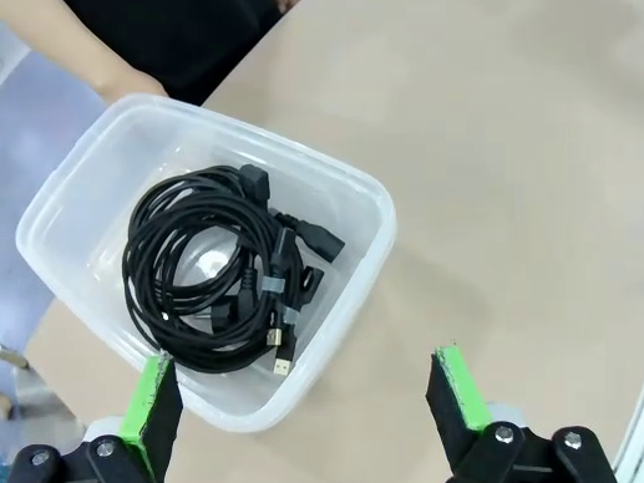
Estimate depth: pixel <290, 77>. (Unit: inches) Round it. 22 inches
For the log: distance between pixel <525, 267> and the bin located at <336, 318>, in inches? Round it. 8 inches
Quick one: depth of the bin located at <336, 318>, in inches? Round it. 12 inches
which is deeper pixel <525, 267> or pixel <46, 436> Pixel <46, 436>
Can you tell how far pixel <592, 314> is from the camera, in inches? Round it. 14 inches
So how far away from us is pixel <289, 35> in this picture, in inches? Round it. 24 inches
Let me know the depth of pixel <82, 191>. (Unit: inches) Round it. 17 inches
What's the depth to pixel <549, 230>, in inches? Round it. 16 inches
